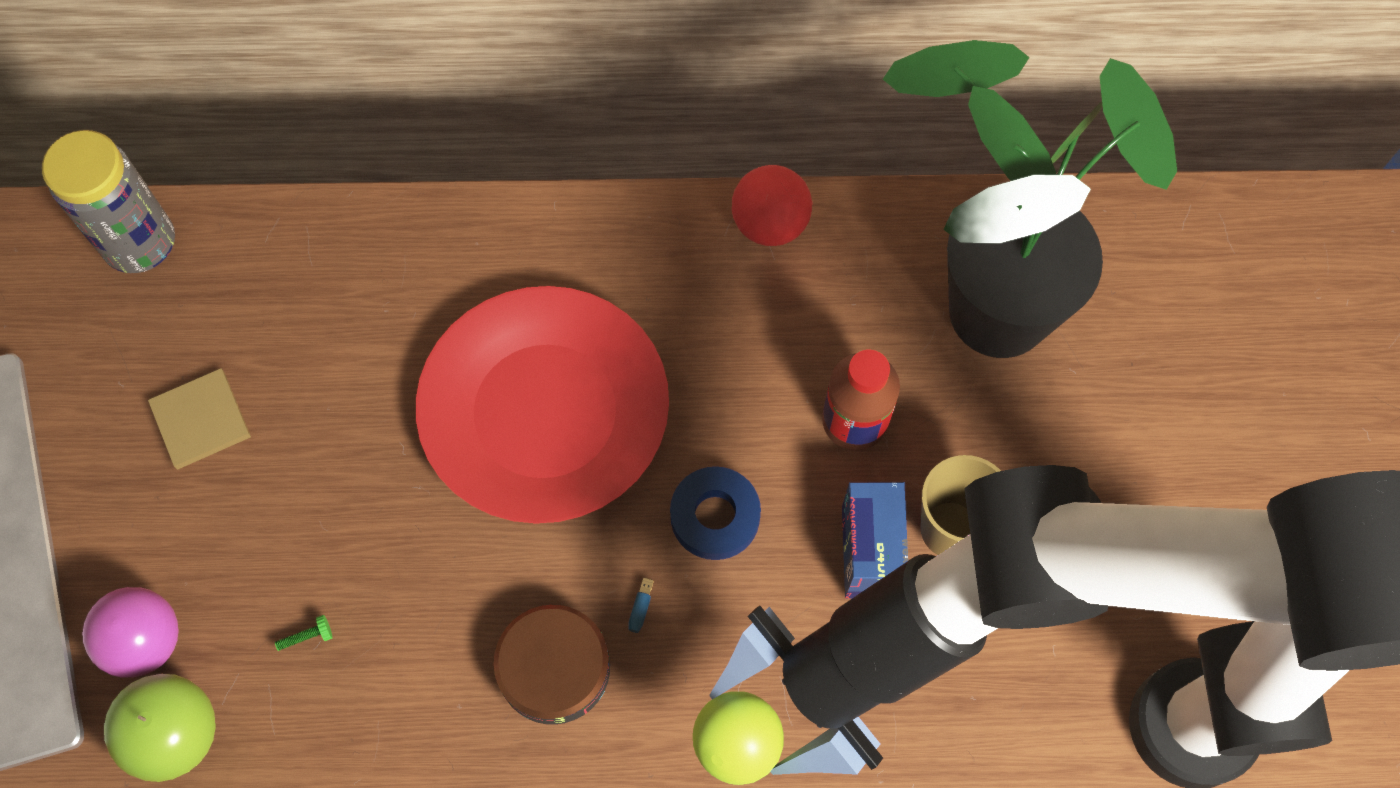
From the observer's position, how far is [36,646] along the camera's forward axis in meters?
1.169

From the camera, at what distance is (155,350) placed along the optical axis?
1.268m

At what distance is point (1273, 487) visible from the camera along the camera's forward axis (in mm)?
1229

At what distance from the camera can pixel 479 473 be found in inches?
48.01

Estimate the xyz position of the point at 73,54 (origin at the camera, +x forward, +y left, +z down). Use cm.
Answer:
(148.7, 60.2, -32.6)

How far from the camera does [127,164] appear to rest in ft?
3.925

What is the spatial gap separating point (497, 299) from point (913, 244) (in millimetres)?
351

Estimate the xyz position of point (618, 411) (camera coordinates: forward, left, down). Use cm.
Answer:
(124.5, 6.6, 1.4)

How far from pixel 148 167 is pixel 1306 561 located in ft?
4.480

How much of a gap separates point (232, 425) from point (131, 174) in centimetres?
20.9

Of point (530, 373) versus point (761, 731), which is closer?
point (761, 731)

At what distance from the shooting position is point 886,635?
0.910 meters

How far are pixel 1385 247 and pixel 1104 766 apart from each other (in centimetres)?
51.0

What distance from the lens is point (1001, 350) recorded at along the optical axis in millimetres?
1242

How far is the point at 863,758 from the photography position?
98.9 centimetres

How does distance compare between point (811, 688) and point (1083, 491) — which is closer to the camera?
point (1083, 491)

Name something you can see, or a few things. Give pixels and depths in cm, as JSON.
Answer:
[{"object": "bottle", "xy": [860, 400], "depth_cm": 115.8}]

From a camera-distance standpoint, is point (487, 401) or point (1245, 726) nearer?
point (1245, 726)
